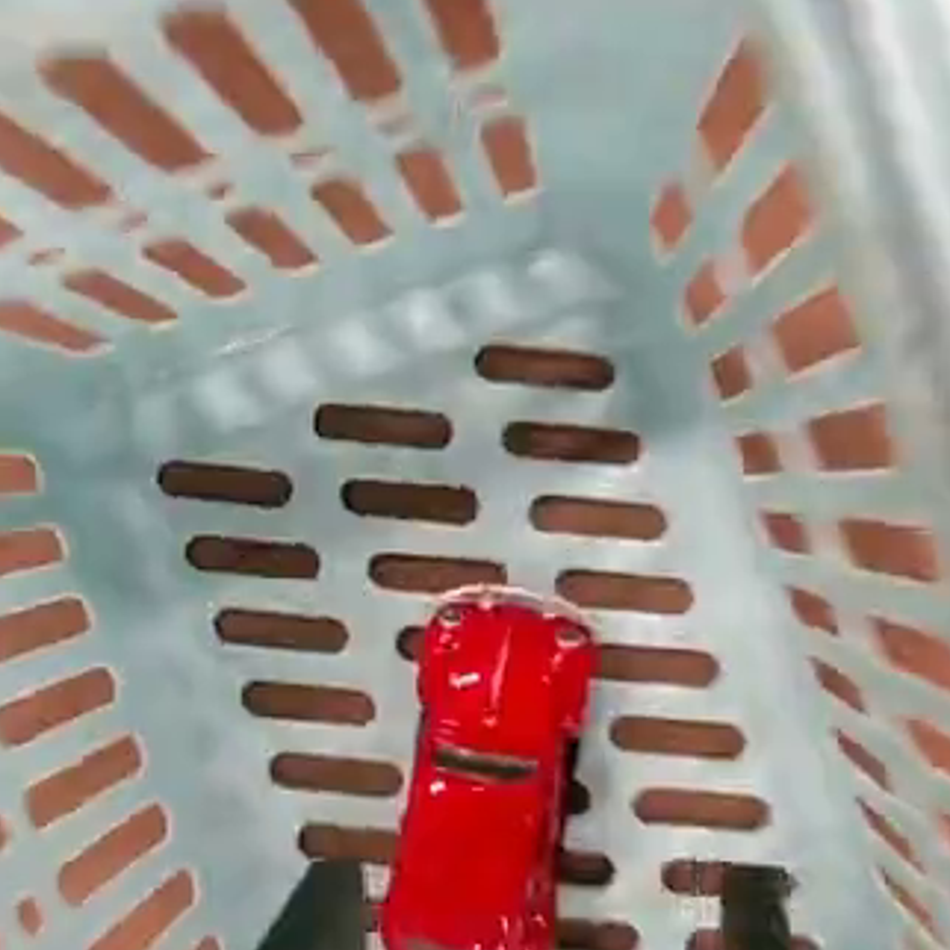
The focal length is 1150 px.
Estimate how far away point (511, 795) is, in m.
0.28
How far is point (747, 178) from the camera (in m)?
0.19
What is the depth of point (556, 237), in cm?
30.4
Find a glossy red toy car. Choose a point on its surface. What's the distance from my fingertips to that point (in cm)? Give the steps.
Where the fingertips would meet: at (546, 918), depth ≈ 15.6 cm
Glossy red toy car: at (494, 795), depth ≈ 27.8 cm
Forward = object depth − fingertip depth = 27.8 − 15.6 = 12.2 cm
Right of the fingertips ≈ -1.9 cm
Down from the fingertips ≈ 1.0 cm
Straight-line distance = √(forward² + right² + down²) = √(12.2² + (-1.9)² + 1.0²) = 12.4 cm
